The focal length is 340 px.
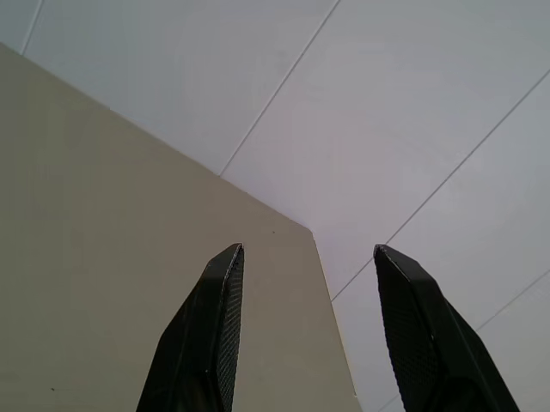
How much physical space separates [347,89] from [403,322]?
61.6cm

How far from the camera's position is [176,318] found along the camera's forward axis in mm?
73

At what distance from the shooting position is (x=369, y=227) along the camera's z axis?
0.769 metres

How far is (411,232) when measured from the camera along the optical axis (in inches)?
29.78

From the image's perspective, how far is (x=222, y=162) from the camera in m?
0.706

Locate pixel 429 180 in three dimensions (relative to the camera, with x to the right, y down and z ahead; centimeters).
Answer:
(33.2, -4.8, 71.4)

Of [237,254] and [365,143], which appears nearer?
[237,254]

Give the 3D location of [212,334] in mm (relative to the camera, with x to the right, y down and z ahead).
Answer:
(-12, 26, 68)

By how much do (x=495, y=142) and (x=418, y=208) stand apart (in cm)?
19.4

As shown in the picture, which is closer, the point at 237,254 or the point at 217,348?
the point at 217,348

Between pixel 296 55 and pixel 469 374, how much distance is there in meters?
0.649

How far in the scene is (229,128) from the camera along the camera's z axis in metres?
0.681

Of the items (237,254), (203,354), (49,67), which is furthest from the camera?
(49,67)

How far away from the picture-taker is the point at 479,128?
26.15 inches

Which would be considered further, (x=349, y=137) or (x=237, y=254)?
(x=349, y=137)

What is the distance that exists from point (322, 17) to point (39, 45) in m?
0.502

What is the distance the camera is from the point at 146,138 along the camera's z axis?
2.205ft

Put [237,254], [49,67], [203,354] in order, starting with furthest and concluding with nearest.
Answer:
[49,67]
[237,254]
[203,354]

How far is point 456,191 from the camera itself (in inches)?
28.29

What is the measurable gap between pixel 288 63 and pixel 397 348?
0.631 metres

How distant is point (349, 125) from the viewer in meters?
0.670

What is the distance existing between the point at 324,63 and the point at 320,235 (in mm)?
363

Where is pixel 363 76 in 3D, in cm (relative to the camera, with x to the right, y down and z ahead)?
(17.0, -23.3, 62.4)
